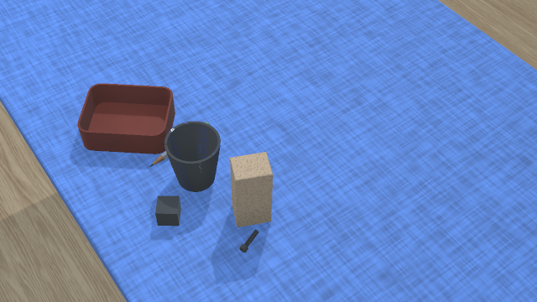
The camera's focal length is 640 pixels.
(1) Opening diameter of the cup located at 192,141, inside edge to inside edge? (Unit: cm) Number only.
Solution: 6.1
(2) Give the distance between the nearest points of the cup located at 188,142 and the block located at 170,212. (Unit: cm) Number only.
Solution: 2.3
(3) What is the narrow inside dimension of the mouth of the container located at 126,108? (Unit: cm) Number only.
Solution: 8.5
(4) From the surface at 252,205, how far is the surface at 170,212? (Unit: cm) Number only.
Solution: 9.9
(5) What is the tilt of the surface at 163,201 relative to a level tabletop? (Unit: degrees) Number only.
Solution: 0
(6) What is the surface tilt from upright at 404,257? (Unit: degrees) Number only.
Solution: 90
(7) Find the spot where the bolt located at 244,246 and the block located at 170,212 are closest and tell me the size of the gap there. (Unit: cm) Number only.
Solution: 8.2
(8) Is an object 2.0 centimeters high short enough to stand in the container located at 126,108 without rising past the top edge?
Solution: Yes
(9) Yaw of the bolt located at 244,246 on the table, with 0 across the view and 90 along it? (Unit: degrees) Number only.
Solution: 58
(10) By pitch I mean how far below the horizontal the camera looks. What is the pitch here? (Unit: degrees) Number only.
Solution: 50
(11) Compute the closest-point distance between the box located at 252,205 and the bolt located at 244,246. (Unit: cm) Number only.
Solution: 1.0
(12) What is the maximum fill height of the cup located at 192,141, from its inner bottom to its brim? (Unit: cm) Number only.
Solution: 6.8
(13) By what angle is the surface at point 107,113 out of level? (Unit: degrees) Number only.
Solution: 0
